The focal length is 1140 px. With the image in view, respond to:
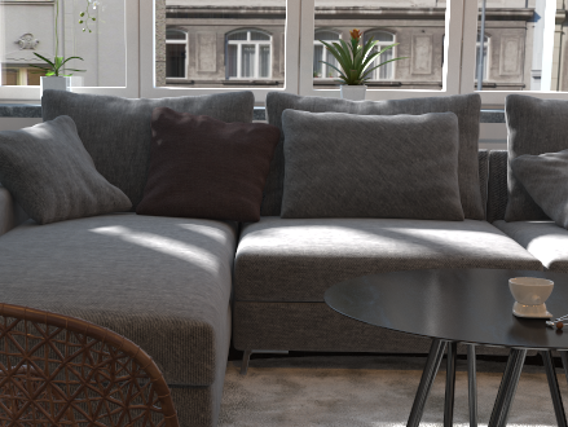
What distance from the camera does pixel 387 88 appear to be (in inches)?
2310

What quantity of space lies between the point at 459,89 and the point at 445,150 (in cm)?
85

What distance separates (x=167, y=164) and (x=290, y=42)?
1052 mm

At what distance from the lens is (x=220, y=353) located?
8.83ft

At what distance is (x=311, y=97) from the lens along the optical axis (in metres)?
4.47

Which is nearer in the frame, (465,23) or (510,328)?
(510,328)

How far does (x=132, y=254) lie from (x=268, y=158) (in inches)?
43.3

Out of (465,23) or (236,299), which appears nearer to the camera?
(236,299)

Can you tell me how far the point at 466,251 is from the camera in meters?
3.61

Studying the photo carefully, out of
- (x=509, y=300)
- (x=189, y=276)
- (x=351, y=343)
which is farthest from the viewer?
(x=351, y=343)

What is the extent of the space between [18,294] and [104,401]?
5.04ft

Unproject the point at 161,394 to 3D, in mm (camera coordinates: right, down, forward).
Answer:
(-135, 199, 1246)

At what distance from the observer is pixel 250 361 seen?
380cm

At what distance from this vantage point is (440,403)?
11.0 ft

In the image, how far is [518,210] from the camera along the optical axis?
14.2 feet

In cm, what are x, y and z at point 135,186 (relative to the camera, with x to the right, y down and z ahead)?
(-56, -10, 428)

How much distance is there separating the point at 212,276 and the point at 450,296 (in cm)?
77

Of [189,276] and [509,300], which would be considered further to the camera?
[189,276]

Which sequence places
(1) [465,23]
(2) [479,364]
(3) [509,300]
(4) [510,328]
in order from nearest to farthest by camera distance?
(4) [510,328]
(3) [509,300]
(2) [479,364]
(1) [465,23]

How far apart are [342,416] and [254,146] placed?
4.40 feet

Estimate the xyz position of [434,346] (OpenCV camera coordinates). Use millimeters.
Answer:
(331, 294, 2538)

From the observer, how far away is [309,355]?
155 inches

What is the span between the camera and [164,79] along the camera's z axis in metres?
60.6
